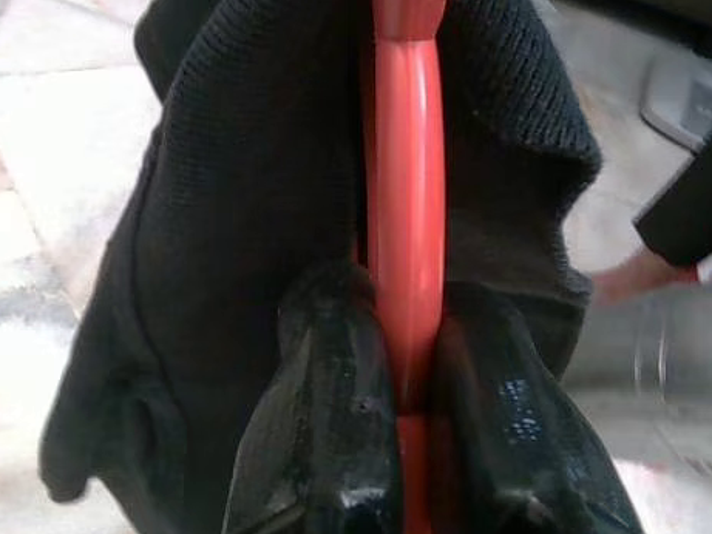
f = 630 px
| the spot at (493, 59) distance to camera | 8 cm |
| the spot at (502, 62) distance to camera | 8 cm |
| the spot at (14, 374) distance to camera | 75 cm |
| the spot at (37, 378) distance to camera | 75 cm |
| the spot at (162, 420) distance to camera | 16 cm |
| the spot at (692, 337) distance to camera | 35 cm |
